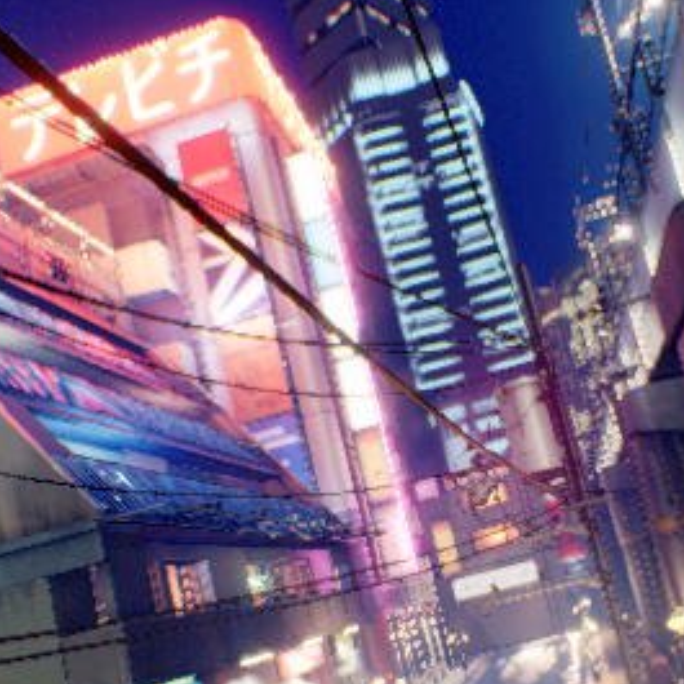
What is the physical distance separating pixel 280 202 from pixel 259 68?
7.40 meters

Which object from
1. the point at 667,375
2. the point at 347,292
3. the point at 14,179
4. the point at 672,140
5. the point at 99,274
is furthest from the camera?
the point at 14,179

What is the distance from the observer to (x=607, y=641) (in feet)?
130

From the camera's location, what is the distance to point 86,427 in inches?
786

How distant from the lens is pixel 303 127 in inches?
1979

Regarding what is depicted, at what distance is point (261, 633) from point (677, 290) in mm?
12654

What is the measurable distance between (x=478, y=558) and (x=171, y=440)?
39007 millimetres

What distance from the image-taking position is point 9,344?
76.4 feet

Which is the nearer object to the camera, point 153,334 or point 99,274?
point 99,274

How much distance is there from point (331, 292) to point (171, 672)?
2639 cm

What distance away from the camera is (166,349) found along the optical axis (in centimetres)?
3669

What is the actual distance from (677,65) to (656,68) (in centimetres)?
72

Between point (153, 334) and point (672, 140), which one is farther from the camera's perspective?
point (153, 334)

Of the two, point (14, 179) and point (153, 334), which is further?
point (14, 179)

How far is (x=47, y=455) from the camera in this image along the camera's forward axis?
15506 mm

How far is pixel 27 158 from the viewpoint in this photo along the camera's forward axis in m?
44.0

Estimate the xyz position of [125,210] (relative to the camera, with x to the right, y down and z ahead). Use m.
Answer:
(-9.85, -5.71, 42.09)

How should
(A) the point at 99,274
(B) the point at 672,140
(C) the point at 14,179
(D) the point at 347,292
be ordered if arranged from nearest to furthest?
(B) the point at 672,140, (A) the point at 99,274, (D) the point at 347,292, (C) the point at 14,179

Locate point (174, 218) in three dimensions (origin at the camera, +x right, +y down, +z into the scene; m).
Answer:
(-7.49, -5.32, 41.26)

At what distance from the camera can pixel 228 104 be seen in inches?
1650

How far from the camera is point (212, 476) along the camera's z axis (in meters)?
28.1

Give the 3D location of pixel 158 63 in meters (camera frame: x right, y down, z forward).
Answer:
(-8.24, -12.56, 43.28)

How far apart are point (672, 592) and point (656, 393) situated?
22.3 feet
